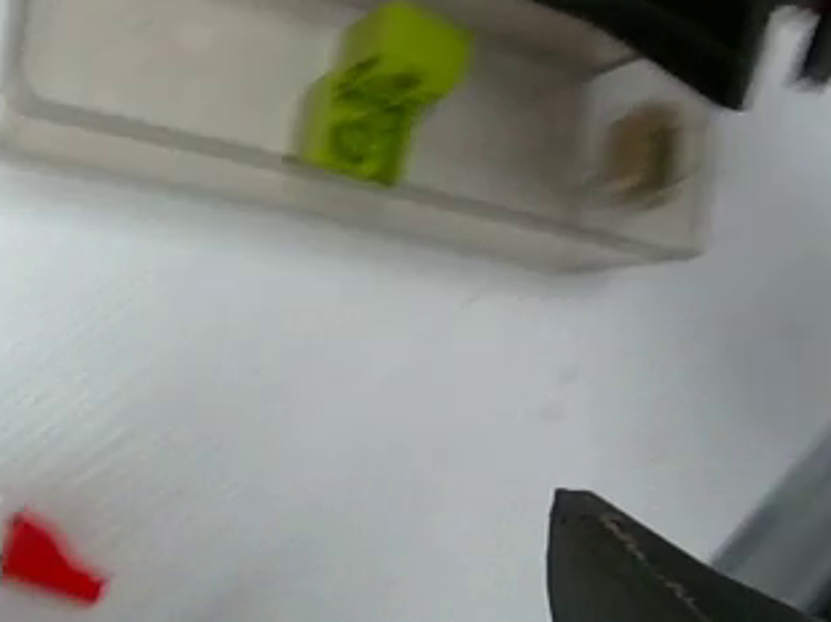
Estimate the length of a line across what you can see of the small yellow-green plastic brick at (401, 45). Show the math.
Actual span ≈ 4.0 cm
Edges: (353, 27), (466, 71)
Span in the image = √((466 - 353)² + (71 - 27)²) = 121 px
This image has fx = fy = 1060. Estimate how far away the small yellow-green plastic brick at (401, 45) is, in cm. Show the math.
Distance from the camera = focal length × actual span / span in the image = 1060 × 4.0 / 121 = 35.0 cm
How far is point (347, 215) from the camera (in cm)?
36.0
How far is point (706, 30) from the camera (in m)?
0.268
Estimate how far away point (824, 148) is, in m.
0.465
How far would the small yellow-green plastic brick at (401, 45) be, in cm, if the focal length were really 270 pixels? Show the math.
Distance from the camera = focal length × actual span / span in the image = 270 × 4.0 / 121 = 8.9 cm
